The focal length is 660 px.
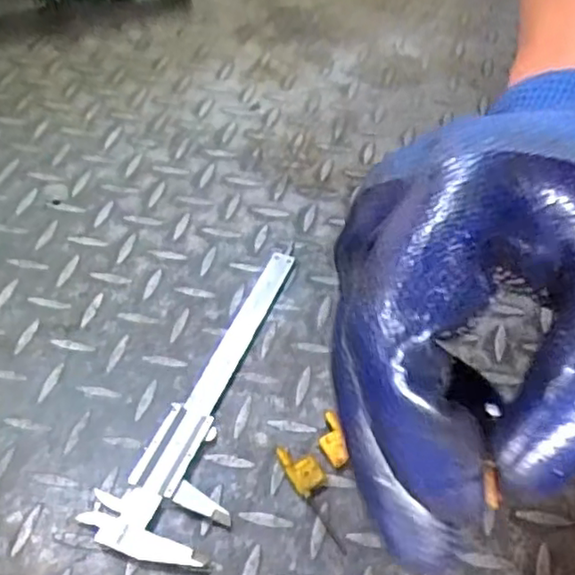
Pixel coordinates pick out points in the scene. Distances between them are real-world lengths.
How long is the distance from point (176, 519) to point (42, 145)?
0.33 m

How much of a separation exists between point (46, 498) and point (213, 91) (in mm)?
379

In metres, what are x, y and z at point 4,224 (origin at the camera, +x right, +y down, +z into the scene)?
(-0.204, -0.045, 0.491)

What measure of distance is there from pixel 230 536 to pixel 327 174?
0.972 ft

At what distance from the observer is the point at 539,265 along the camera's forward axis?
16.1 centimetres

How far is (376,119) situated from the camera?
58.0cm

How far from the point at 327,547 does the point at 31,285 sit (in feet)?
0.86

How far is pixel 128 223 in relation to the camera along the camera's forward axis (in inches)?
19.29

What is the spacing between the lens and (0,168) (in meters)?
0.52

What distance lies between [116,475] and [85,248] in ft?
0.59

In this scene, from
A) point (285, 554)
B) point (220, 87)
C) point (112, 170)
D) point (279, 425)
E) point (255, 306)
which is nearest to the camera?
point (285, 554)

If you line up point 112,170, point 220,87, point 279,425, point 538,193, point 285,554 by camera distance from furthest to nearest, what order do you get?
point 220,87 → point 112,170 → point 279,425 → point 285,554 → point 538,193

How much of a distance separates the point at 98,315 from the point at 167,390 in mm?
78

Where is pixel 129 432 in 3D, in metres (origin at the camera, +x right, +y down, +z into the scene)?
(-0.091, 0.084, 0.381)

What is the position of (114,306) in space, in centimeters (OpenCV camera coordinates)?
(-11.5, 1.3, 44.6)

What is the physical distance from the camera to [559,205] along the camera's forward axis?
15.8 centimetres

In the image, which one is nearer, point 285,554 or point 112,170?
point 285,554

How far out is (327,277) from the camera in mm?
462

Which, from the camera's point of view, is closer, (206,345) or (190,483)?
(190,483)

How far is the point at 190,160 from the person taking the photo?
0.54 m

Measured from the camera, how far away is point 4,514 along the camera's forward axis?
1.134 feet

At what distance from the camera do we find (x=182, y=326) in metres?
0.44

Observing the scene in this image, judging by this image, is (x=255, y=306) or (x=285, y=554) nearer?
(x=285, y=554)
